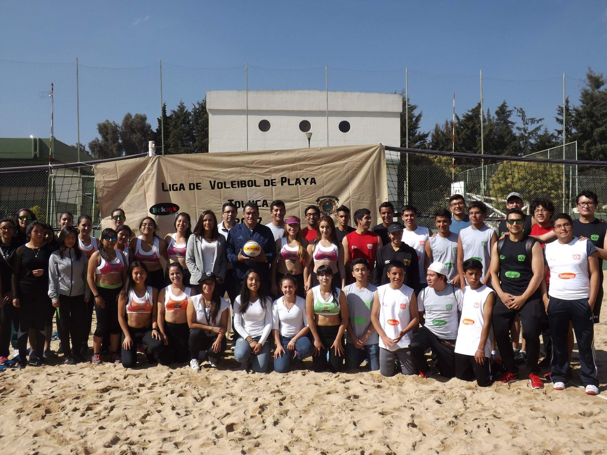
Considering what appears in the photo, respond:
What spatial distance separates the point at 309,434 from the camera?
314cm

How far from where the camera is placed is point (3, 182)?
1183 centimetres

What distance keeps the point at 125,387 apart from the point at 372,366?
2.24 m

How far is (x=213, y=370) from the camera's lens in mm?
4422

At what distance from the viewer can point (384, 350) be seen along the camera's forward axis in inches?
167

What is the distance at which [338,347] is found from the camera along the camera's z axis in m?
4.37

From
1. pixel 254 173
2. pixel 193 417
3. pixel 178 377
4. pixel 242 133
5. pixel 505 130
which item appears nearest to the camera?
pixel 193 417

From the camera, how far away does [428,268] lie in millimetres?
4301

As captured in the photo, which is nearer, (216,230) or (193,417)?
(193,417)

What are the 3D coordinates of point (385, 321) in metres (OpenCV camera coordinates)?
(0.77, 0.88, 4.33)

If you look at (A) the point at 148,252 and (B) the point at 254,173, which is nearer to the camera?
(A) the point at 148,252

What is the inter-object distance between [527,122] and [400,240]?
27.4 meters

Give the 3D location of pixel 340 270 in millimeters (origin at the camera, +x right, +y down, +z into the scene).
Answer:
(387, 452, 4777)

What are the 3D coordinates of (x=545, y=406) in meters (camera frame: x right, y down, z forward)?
(1.83, 1.36, 3.48)

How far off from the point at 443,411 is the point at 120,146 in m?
26.5

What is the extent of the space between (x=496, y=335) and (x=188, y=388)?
2719 millimetres

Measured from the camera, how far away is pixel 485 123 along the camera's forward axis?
27469 mm

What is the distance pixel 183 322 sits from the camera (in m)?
4.66

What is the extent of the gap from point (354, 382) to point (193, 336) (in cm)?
164

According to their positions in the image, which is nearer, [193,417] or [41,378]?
[193,417]

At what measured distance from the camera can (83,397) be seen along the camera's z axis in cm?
378

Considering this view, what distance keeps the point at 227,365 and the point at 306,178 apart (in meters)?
2.84

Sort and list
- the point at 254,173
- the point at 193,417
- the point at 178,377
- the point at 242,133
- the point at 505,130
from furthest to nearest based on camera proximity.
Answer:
the point at 505,130 → the point at 242,133 → the point at 254,173 → the point at 178,377 → the point at 193,417
